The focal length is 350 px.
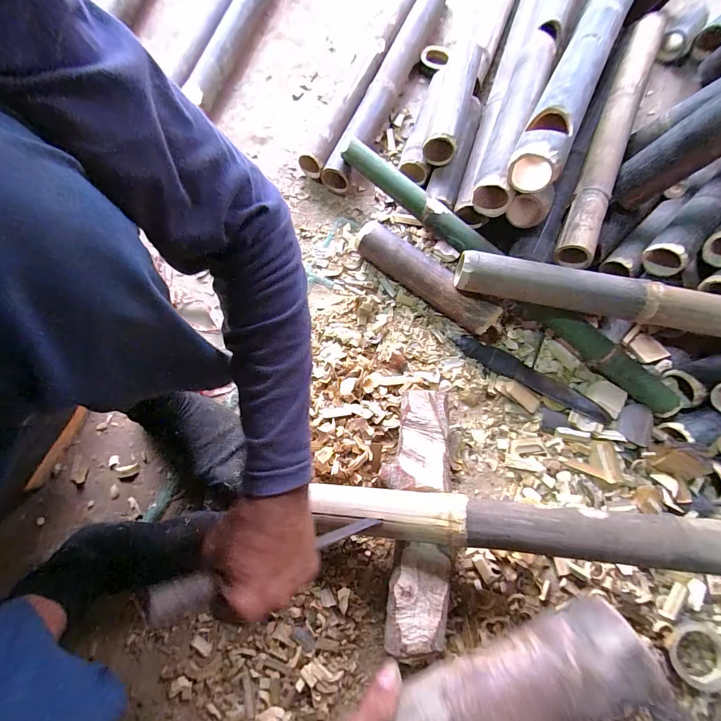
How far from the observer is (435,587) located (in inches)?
17.13

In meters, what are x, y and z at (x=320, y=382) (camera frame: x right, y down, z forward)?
(-0.063, 0.034, 0.551)

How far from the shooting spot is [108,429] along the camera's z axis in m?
0.52

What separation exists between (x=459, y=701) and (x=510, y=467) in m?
0.33

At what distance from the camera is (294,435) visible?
306 mm

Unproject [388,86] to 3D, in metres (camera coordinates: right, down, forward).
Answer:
(0.053, -0.528, 0.671)

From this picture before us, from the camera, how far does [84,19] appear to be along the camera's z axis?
158 mm

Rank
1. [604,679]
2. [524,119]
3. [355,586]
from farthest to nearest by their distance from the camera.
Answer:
[524,119] > [355,586] > [604,679]

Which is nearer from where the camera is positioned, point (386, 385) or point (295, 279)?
point (295, 279)

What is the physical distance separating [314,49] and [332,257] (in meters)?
0.52

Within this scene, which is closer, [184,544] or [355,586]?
[184,544]

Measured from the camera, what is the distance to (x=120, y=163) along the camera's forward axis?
0.17m

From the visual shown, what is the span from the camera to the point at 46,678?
25.6 centimetres

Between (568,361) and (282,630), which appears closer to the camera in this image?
(282,630)

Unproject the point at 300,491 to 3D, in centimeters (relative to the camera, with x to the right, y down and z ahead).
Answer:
(-5.3, 11.7, 31.0)

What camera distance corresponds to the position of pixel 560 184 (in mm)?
623

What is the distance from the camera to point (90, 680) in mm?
272

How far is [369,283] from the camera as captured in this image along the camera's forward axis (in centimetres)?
60.3

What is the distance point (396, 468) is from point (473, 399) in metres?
0.17

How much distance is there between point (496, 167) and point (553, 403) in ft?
1.20

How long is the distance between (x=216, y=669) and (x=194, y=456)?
0.27m

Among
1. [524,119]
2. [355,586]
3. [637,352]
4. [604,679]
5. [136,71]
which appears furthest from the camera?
[637,352]

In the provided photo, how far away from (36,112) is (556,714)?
17.02 inches
